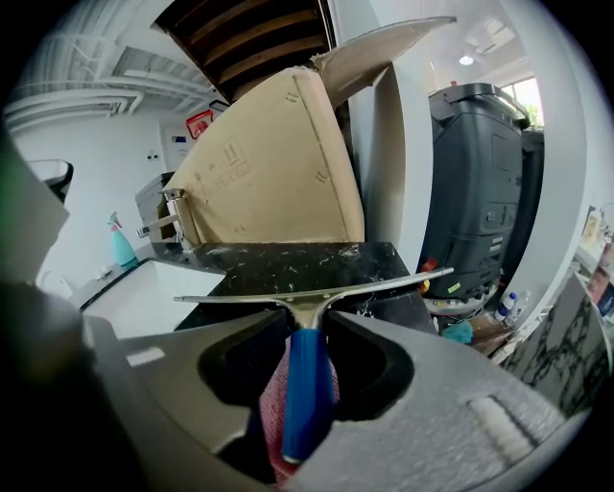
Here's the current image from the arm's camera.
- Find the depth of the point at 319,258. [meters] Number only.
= 0.246
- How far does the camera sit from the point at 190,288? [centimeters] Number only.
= 20.6
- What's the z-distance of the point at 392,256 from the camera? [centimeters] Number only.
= 22.2
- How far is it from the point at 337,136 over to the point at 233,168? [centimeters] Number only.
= 19.0
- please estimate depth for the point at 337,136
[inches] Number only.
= 7.9
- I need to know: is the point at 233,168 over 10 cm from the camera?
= yep
